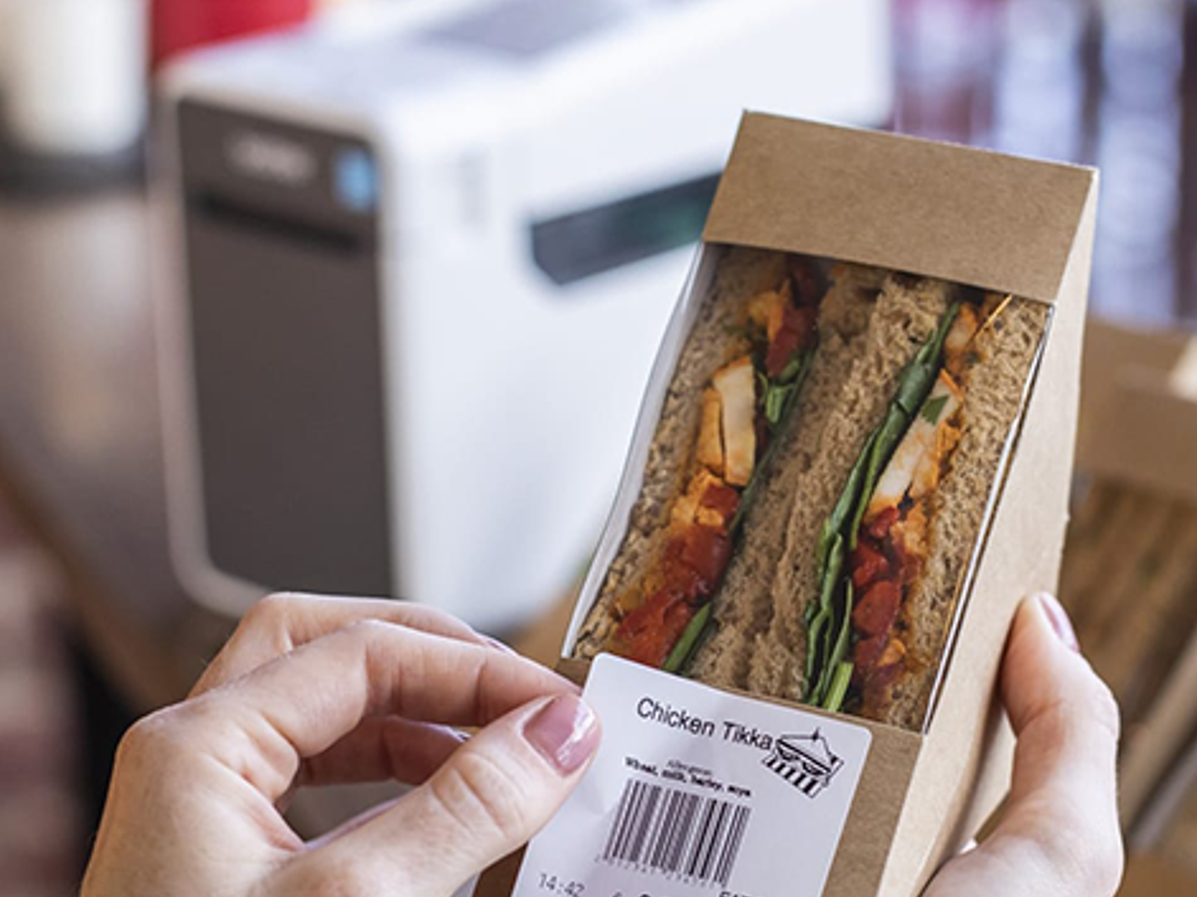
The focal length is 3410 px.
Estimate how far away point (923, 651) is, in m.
0.681
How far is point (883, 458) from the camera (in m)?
0.693
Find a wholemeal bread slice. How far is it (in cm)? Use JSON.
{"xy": [839, 456], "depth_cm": 69.6}
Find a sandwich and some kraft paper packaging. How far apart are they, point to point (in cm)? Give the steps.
Sandwich: pixel (822, 489), depth ~ 69.6 cm
Kraft paper packaging: pixel (1017, 532), depth ~ 69.7 cm
Difference in the image plane ~ 4.1 cm
Depth difference = 69.7 - 69.6 = 0.1 cm
Total distance = sqrt(difference in the image plane**2 + depth difference**2) = sqrt(4.1**2 + 0.1**2) = 4.1 cm
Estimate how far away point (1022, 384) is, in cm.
68.2
